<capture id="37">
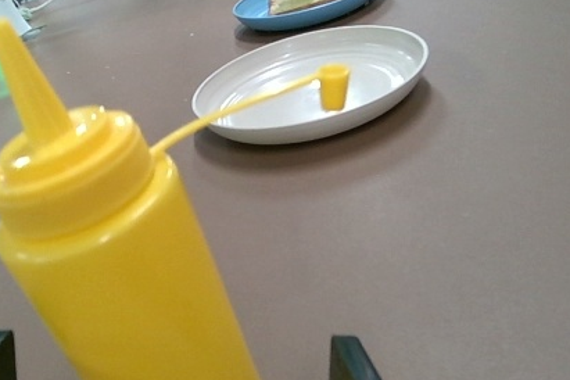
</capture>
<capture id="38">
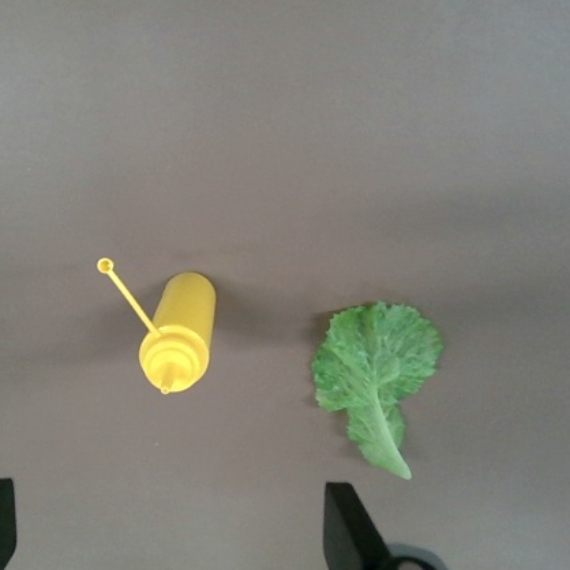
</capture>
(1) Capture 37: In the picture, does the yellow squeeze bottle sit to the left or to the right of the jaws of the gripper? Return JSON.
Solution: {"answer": "left"}
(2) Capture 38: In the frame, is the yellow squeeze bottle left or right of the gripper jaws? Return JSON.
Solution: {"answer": "left"}
